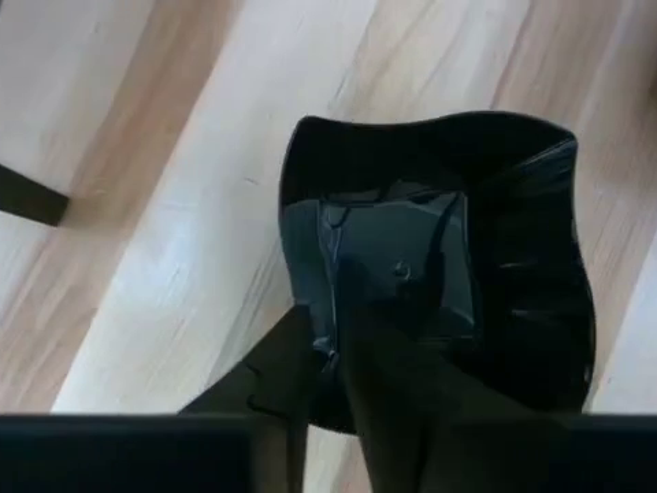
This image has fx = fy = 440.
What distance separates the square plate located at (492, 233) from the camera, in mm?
134

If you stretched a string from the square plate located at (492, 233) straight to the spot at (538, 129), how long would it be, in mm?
31

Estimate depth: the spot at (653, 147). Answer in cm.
18.1

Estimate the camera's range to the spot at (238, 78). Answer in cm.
15.6

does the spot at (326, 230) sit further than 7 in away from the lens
no

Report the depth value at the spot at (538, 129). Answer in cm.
12.8

